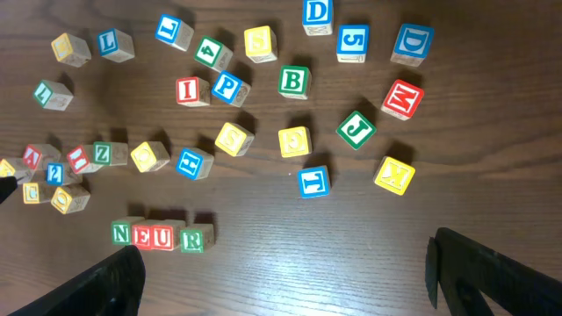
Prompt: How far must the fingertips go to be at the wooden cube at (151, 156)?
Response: about 30.7 cm

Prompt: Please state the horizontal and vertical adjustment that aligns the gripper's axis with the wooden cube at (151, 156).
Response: left by 16.1 cm, then down by 7.7 cm

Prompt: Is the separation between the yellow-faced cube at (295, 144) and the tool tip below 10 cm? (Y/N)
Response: N

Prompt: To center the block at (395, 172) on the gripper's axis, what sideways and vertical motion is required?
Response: right by 11.5 cm, then down by 6.1 cm

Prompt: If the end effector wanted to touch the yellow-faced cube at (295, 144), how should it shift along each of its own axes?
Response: right by 1.7 cm, then down by 4.5 cm, then forward by 21.5 cm

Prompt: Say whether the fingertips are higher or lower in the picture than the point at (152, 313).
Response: higher

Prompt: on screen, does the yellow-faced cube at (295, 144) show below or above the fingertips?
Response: above

